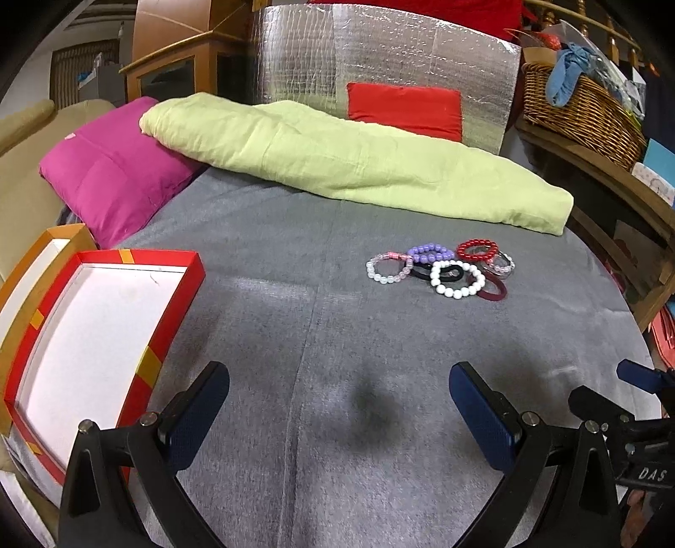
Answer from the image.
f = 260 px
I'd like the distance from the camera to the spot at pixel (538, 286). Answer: 28.4 centimeters
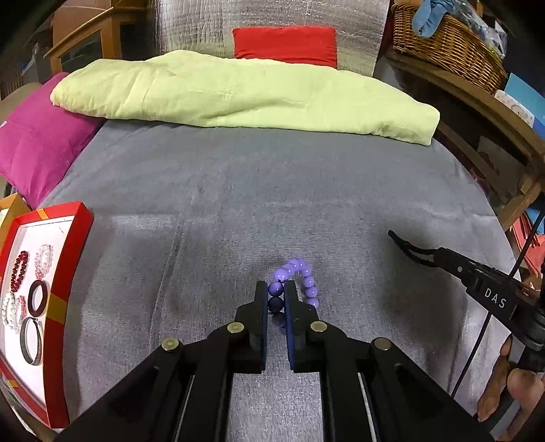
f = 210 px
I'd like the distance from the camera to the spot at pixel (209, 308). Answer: 15.2 centimeters
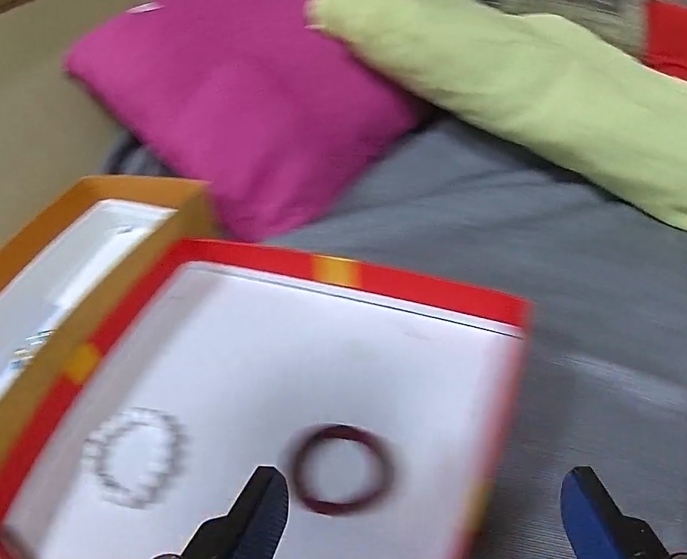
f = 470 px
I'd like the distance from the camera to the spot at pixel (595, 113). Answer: 35.2 centimeters
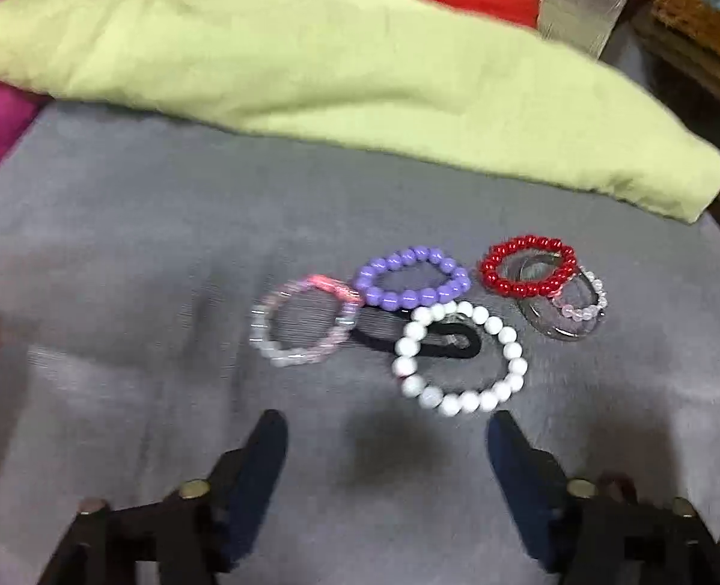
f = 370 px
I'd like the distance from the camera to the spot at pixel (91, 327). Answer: 16.3 centimeters
